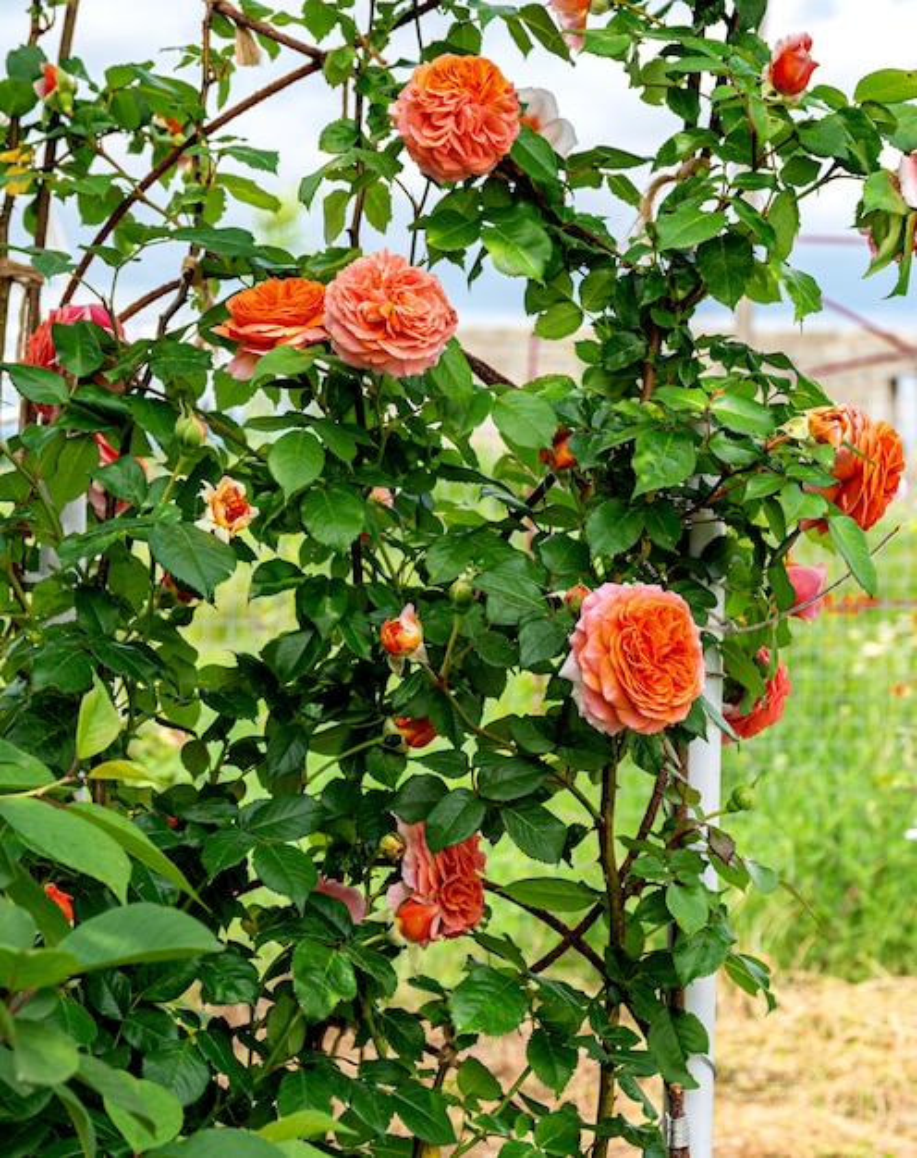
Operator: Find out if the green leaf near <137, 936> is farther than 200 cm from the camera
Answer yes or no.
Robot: No
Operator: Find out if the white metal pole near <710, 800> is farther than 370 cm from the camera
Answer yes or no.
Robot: No
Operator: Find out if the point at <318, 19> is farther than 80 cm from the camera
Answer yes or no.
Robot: Yes
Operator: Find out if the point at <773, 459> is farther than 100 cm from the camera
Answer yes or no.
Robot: Yes
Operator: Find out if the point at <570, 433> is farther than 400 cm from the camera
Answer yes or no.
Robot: No
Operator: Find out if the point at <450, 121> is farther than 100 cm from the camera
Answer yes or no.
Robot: Yes
